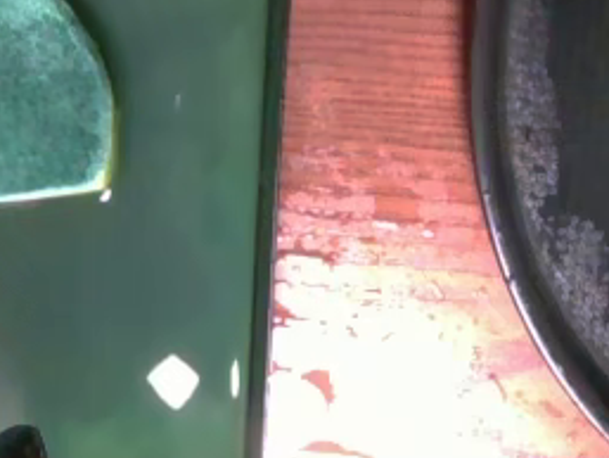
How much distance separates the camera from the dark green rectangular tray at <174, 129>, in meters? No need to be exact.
roughly 0.26 m
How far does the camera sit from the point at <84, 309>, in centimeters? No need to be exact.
roughly 27 cm
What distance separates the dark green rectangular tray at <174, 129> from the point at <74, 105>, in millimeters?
roughly 36 mm
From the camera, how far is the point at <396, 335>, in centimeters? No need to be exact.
roughly 28 cm
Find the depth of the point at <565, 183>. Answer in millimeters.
roughly 261 mm
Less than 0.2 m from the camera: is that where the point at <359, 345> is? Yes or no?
no
